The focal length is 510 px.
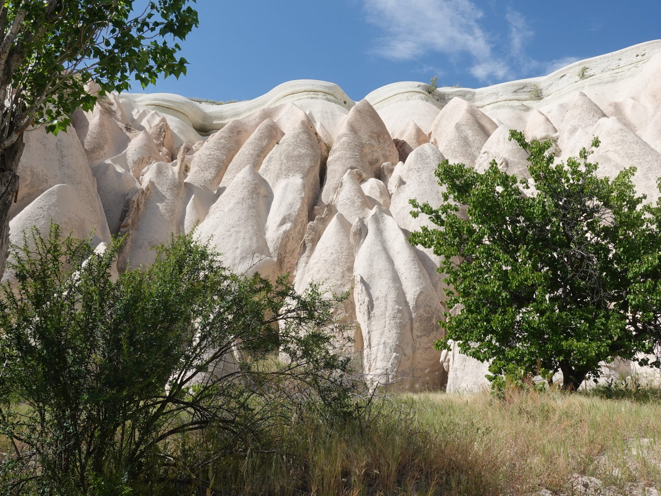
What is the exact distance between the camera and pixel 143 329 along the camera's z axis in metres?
4.54

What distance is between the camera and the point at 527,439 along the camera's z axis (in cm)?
547

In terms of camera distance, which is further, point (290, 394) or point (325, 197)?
point (325, 197)

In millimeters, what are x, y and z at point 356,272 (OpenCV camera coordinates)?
(702, 669, 14063)

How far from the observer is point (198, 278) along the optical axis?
20.0 ft

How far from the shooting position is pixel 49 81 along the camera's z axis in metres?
4.08

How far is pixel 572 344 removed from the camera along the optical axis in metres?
7.90

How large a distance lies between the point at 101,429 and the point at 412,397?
6.46m

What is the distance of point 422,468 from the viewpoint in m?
4.60

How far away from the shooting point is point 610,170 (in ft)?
53.2

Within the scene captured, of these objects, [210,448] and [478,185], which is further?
[478,185]

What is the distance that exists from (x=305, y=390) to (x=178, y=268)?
6.62 ft

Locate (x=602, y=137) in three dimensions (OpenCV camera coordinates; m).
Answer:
(9.14, -3.70, 17.35)

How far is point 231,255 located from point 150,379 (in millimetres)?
12580

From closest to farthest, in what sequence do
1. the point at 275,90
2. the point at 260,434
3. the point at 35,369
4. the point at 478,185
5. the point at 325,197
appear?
the point at 35,369, the point at 260,434, the point at 478,185, the point at 325,197, the point at 275,90

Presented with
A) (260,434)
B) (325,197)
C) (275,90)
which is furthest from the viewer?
(275,90)

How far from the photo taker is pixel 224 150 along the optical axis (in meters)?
23.2

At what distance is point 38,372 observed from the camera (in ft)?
13.2

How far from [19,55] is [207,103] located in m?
34.0

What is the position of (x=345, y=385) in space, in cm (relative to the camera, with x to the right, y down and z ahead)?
(17, 158, 593)

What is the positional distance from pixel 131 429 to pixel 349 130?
20299mm

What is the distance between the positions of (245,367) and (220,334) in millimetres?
424
